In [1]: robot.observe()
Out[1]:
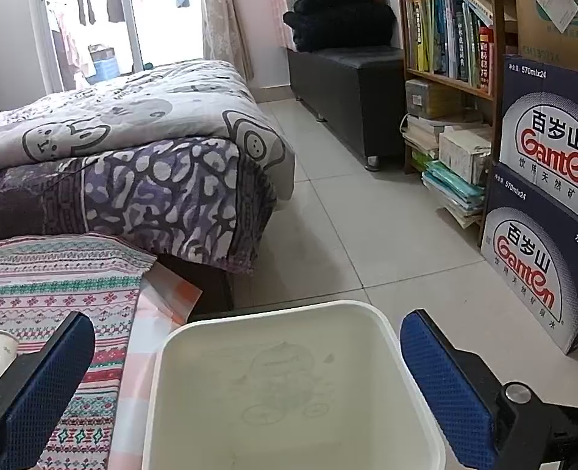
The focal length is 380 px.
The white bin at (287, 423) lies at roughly 46 cm from the camera.
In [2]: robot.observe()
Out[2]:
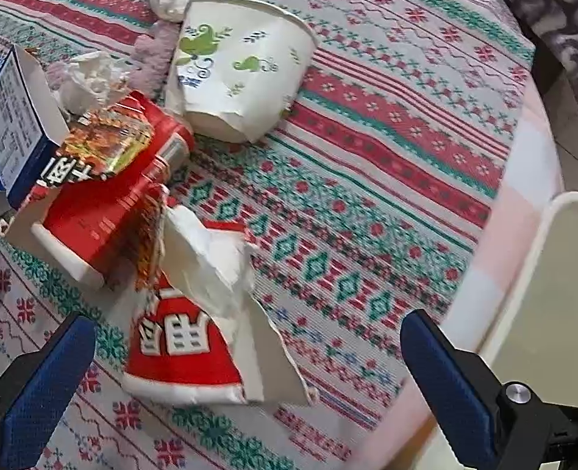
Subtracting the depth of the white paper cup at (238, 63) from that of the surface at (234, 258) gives -4 cm.
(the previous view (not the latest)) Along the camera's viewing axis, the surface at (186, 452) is 32 cm out.
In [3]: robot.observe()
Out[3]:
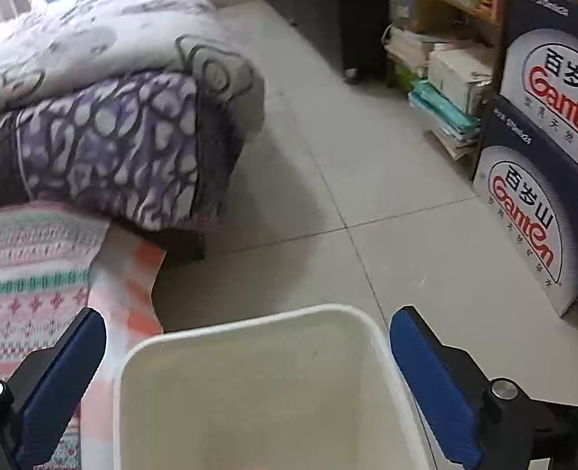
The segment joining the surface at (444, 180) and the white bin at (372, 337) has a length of 62 cm.
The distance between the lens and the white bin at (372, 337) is 30 cm.
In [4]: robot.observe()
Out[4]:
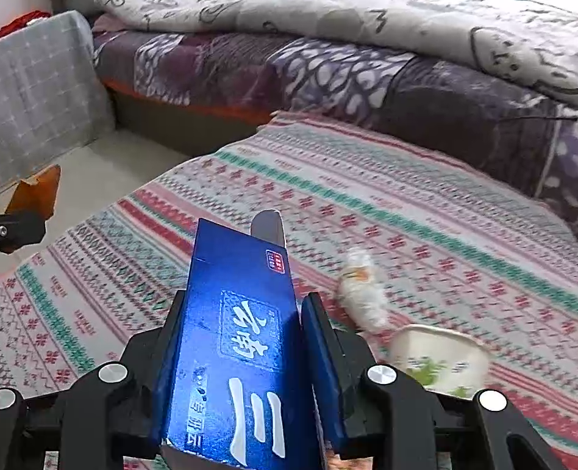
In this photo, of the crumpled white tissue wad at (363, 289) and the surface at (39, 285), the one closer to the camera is the crumpled white tissue wad at (363, 289).
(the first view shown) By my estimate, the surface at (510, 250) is 71 cm from the camera.
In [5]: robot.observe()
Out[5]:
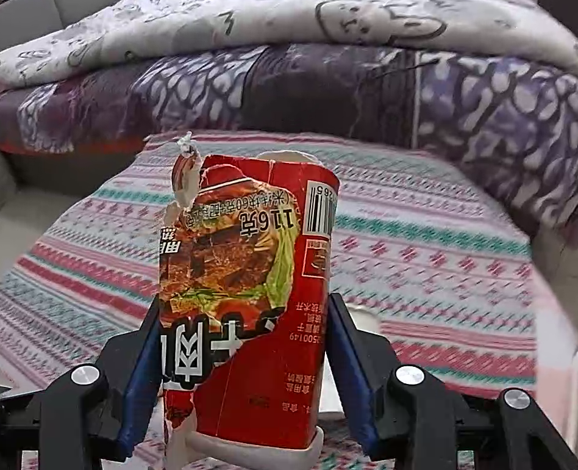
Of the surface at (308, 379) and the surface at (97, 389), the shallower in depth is the surface at (97, 389).
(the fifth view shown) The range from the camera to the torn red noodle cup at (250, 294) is 10 cm.
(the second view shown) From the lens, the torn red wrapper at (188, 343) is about 12 cm away.
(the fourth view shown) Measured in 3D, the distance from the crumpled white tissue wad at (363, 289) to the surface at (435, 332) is 7 cm.
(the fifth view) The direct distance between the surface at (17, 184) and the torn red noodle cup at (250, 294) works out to 149 cm.
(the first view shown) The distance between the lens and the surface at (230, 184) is 61 cm.
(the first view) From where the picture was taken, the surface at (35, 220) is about 56 cm away.
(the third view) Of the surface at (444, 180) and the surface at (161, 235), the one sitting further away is the surface at (444, 180).
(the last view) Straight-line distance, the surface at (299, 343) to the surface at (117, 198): 45 cm.
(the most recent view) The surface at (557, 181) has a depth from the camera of 38 cm.
